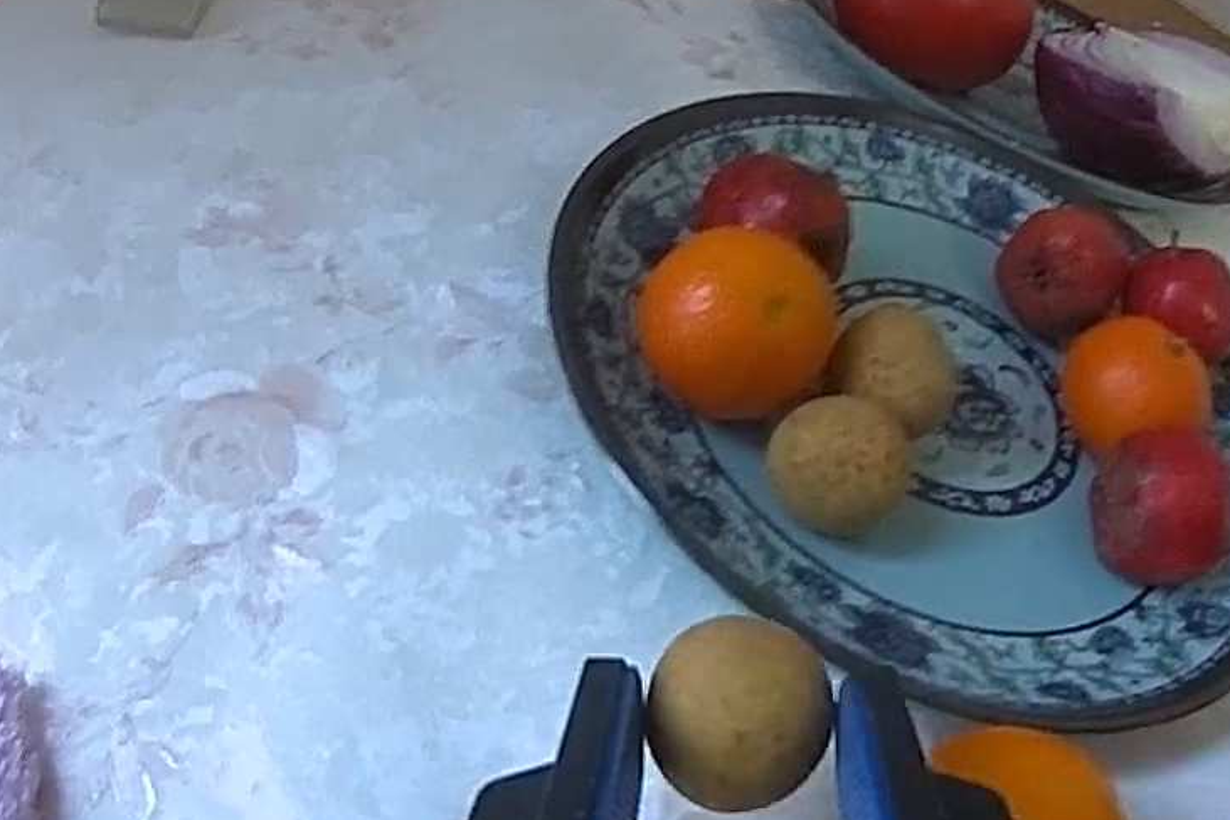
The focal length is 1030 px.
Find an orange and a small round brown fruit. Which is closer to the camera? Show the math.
Orange: pixel (737, 308), depth: about 17.3 cm
Small round brown fruit: pixel (737, 689), depth: about 11.5 cm
Depths: 11.5 < 17.3
Closer: small round brown fruit
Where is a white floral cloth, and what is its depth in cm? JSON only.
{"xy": [148, 369], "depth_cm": 17.0}
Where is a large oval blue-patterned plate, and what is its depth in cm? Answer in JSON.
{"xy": [981, 598], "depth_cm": 18.4}
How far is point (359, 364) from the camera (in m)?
0.18
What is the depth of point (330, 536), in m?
0.16
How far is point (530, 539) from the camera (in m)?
0.17
